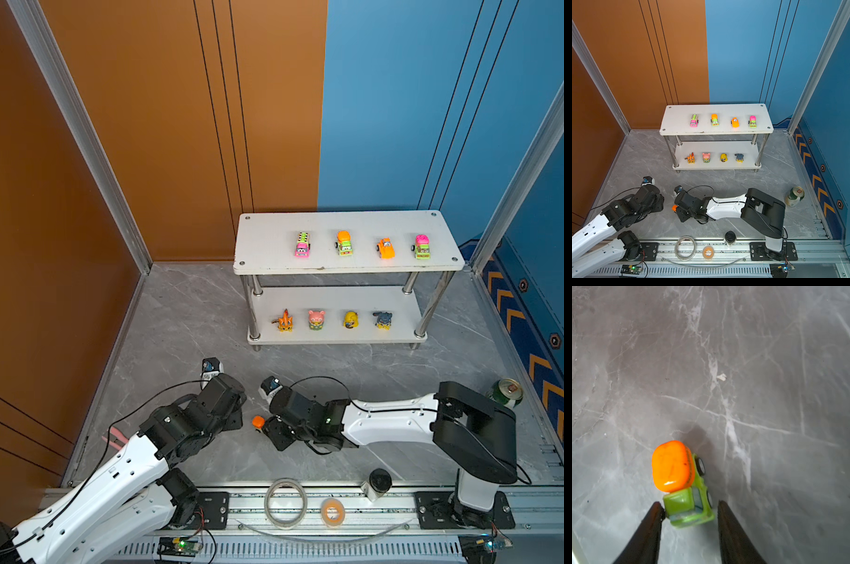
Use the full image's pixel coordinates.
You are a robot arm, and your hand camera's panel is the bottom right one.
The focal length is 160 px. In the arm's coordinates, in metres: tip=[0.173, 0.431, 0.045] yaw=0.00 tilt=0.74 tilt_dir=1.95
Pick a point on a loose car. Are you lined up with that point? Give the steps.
Loose car: pixel (679, 476)
Going straight down, the gripper lands at: (687, 509)
Offset right in the picture ≈ -0.003 m
Offset up in the picture ≈ 0.019 m
Picture right, in the arm's axes = (cos(yaw), sin(yaw)) = (cos(0.00), sin(0.00)) = (1.000, 0.000)
Picture up, in the arm's axes = (-sin(yaw), cos(yaw)) = (0.000, 1.000)
Move = offset right × picture right + offset up × picture up = -0.003 × (1.000, 0.000) + 0.019 × (0.000, 1.000) = (-0.003, 0.019) m
Goal = tip + move = (0.173, 0.431) + (-0.003, 0.019) = (0.170, 0.450) m
Length of the move = √((-0.003)² + 0.019²) = 0.019 m
Lined up (within 0.02 m)? 0.019 < 0.02, so yes
